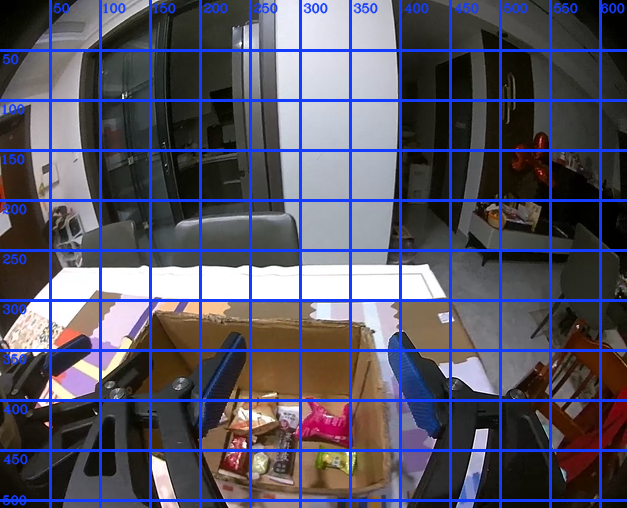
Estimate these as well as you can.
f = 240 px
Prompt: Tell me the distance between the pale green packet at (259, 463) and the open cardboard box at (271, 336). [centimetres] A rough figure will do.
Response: 16

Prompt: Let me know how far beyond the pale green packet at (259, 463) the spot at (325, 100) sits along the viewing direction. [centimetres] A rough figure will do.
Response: 75

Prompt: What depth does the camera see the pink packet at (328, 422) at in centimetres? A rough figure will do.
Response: 22

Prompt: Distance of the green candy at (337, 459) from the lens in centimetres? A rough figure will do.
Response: 20

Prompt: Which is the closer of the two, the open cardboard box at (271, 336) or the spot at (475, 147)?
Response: open cardboard box at (271, 336)

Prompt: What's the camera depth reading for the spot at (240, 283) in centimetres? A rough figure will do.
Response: 53

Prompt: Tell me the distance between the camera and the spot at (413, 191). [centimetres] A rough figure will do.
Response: 309

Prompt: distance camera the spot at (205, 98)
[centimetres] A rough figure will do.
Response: 248

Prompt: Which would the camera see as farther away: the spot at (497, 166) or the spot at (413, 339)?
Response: spot at (497, 166)

